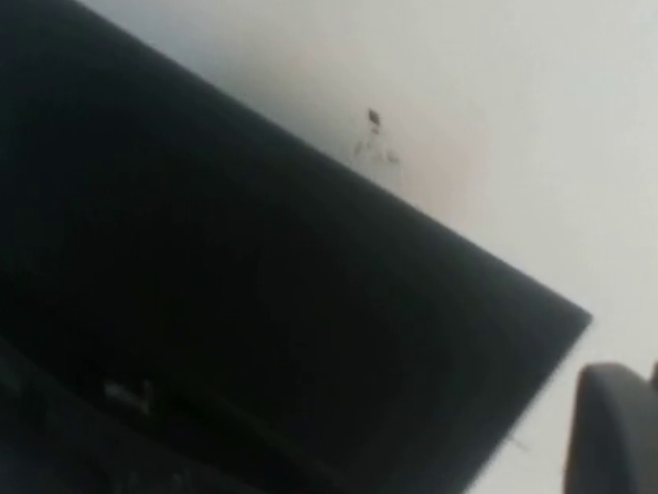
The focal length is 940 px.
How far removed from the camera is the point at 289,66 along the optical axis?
10.50 inches

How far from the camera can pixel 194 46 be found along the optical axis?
268 millimetres

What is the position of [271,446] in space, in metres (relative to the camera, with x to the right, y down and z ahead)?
(-0.014, 0.049, 0.232)

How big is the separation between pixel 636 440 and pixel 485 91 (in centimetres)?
18.0

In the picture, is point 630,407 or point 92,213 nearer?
point 630,407

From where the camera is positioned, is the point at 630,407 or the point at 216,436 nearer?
the point at 630,407

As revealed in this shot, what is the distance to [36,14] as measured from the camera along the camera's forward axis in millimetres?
235

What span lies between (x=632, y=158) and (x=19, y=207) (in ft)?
0.534

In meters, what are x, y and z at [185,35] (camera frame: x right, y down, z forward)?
(-0.041, -0.061, 0.268)

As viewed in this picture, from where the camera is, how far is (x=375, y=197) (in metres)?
0.217

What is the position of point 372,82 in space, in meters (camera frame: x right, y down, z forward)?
(0.012, -0.046, 0.266)

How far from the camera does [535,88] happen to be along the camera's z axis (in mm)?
263

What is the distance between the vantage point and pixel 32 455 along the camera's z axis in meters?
0.236

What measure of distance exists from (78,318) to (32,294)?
14 millimetres

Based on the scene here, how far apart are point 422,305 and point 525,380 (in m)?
0.028

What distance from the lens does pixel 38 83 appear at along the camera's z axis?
0.235 meters

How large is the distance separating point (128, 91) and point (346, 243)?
6.6 cm

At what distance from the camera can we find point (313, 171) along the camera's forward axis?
0.726 ft

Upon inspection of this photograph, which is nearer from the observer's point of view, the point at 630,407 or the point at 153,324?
the point at 630,407

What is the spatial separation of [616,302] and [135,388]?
0.131m

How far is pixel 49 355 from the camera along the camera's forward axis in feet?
0.774
